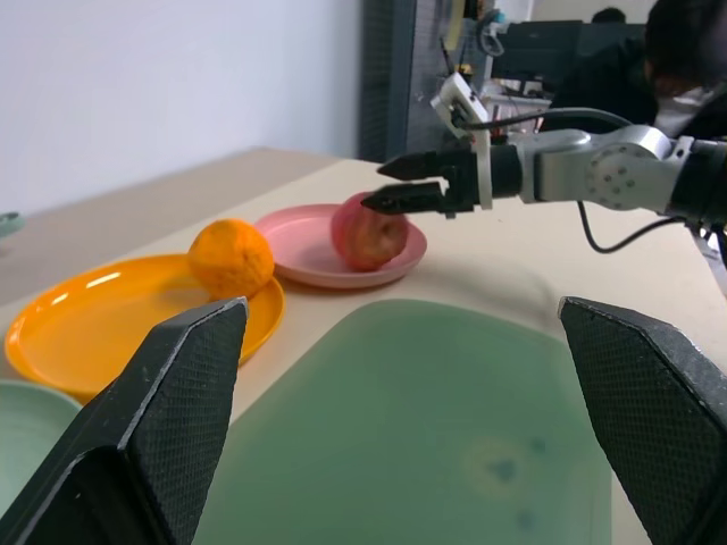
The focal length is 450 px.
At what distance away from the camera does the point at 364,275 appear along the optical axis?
0.420 m

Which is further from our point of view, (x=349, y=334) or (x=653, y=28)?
(x=653, y=28)

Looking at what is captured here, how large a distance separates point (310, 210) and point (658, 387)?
52.8 cm

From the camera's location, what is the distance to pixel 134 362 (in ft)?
0.225

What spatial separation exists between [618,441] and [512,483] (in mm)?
192

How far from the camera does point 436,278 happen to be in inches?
17.85

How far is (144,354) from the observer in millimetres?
70

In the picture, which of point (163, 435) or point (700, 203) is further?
point (700, 203)

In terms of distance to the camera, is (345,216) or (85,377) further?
(345,216)

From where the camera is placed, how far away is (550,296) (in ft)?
1.393

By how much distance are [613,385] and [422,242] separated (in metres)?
0.400

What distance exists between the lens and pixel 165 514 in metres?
0.062

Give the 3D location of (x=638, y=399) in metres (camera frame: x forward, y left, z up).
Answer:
(0.073, -0.045, -0.021)

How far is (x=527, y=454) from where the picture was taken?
0.862 feet

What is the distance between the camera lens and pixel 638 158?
0.331 metres

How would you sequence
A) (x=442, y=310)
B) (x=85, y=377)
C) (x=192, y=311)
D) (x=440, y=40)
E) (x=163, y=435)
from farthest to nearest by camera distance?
(x=440, y=40) → (x=442, y=310) → (x=85, y=377) → (x=192, y=311) → (x=163, y=435)

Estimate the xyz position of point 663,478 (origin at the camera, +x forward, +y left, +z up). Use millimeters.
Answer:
(67, -45, -31)

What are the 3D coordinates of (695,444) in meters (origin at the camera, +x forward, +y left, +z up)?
(0.061, -0.046, -0.023)

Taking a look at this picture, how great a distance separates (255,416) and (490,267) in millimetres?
299

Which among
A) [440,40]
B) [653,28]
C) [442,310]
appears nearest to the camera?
[442,310]

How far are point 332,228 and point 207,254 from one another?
0.422 feet

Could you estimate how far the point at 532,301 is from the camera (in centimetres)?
41.7

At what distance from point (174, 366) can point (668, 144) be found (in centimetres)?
38.7
